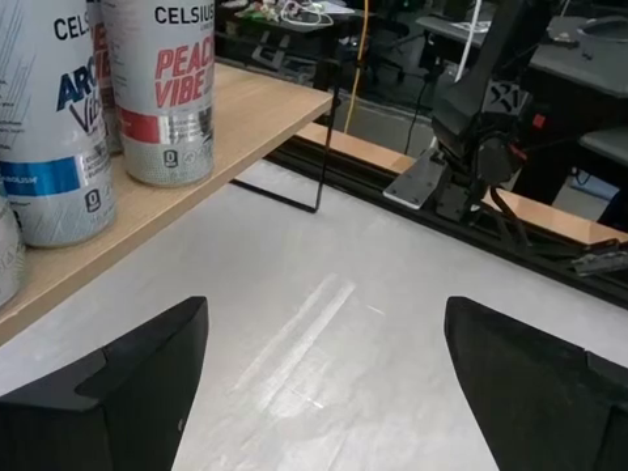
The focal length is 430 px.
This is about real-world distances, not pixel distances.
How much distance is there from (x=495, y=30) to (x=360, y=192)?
237 millimetres

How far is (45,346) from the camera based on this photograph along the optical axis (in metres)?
0.327

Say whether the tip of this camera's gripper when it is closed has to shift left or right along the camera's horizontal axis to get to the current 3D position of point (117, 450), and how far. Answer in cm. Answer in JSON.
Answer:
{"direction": "left", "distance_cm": 3.2}

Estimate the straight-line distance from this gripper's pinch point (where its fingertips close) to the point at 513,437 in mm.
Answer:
49

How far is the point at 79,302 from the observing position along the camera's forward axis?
1.204 ft

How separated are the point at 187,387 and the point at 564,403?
0.230 ft

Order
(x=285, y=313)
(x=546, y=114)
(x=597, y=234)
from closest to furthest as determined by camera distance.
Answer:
(x=285, y=313) < (x=597, y=234) < (x=546, y=114)

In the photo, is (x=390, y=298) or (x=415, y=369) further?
(x=390, y=298)

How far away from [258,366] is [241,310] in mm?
64

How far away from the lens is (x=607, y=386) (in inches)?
2.50

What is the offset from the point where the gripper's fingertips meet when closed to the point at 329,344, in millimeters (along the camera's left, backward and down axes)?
(-10, -263, 76)

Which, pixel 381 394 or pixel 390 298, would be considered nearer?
pixel 381 394

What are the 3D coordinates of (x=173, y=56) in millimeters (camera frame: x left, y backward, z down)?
(72, -211, -91)

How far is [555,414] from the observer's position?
70mm

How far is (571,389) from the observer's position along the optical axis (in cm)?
6.6

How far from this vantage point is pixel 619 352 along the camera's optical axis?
41.6 centimetres

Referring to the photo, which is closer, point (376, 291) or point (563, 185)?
point (376, 291)

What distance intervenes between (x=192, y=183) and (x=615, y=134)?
2.428ft

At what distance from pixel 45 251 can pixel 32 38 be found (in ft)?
0.322

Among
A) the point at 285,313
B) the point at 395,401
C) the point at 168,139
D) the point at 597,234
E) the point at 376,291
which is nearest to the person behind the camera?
the point at 168,139

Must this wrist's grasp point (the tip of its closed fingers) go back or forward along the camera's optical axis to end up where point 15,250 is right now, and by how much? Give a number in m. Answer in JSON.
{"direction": "forward", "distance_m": 0.056}

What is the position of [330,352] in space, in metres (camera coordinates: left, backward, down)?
(-0.013, -0.366, 0.101)

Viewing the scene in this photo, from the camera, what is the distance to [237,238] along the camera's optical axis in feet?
1.549

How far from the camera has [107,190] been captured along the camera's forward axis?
0.208m

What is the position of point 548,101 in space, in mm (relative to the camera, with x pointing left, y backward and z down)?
(-394, -738, -226)

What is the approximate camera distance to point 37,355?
31.9 cm

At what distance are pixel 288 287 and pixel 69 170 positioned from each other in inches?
10.55
